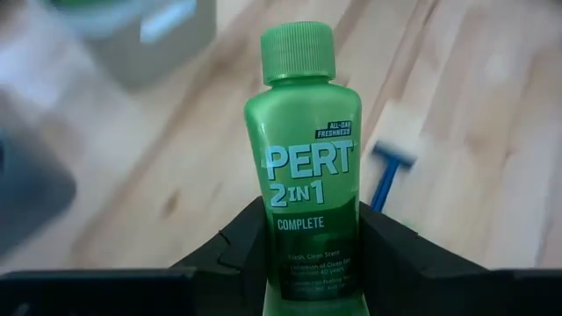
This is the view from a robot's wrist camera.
> What's the camera depth reading for the green shampoo bottle at (302, 167)?
[a] 8.7 centimetres
[b] 1.8 centimetres
[c] 4.0 centimetres
a
> 5 centimetres: is point (320, 268) farther than that from the camera?
[a] No
[b] Yes
b
> need distance the green shampoo bottle at (302, 167) to point (25, 34)
[a] 36.1 centimetres
[b] 19.5 centimetres
[c] 10.5 centimetres
[d] 5.7 centimetres
a
